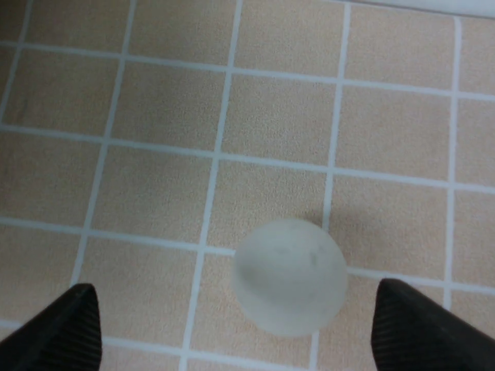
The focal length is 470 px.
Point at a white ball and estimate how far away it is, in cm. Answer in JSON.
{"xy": [290, 276], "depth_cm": 14.7}
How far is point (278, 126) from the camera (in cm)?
20.0
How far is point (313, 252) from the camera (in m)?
0.15
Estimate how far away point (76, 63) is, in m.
0.21
